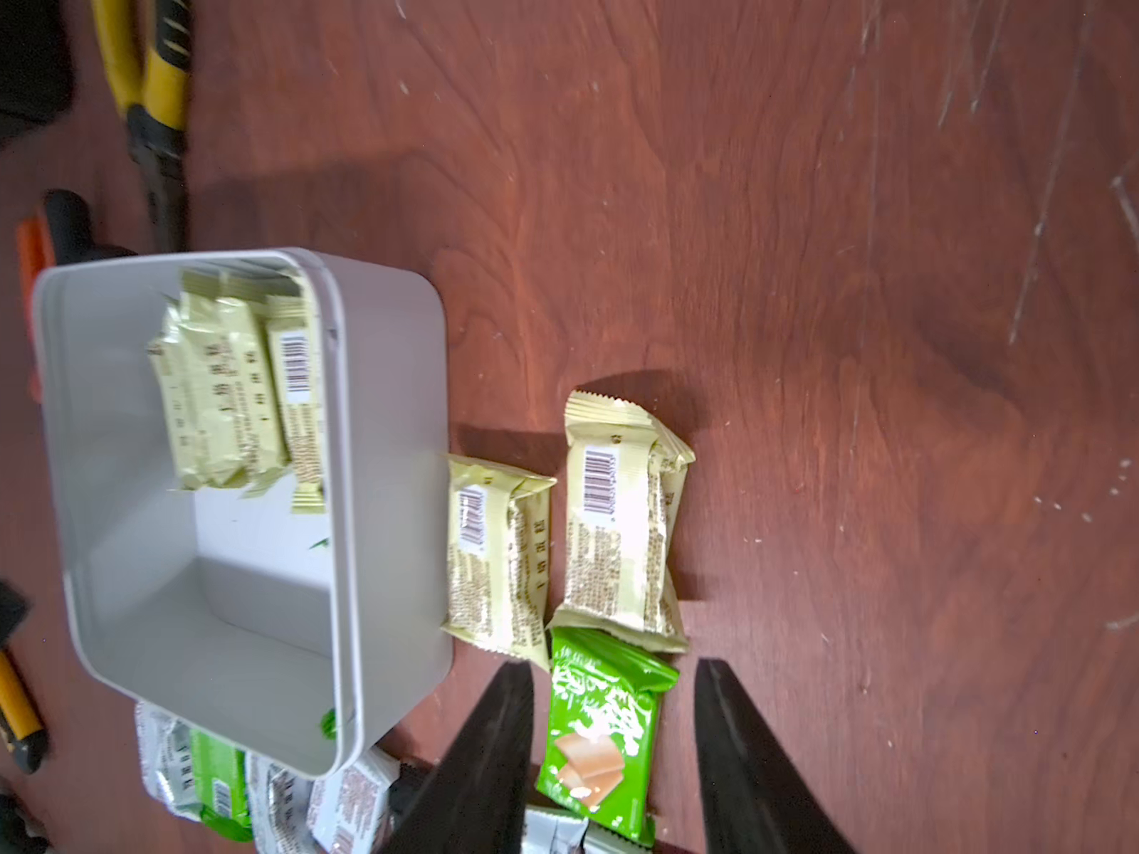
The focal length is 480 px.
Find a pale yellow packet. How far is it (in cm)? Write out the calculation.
Location: (499, 496)
Opposite edges: (496, 651), (503, 465)
Span in pixels = sqrt((503 - 496)**2 + (651 - 465)**2) = 186 px
Actual span ~ 7.2 cm
Depth = focal length * actual span / span in pixels = 480 * 7.2 / 186 = 18.6 cm
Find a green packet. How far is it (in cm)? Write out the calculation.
Location: (613, 683)
Opposite edges: (549, 727), (653, 742)
Span in pixels = sqrt((653 - 549)**2 + (742 - 727)**2) = 105 px
Actual span ~ 4.2 cm
Depth = focal length * actual span / span in pixels = 480 * 4.2 / 105 = 19.2 cm
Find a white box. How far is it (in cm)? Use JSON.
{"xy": [248, 630], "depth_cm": 27.3}
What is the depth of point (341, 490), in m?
0.162
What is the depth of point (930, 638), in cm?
15.0
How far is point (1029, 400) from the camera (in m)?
0.134
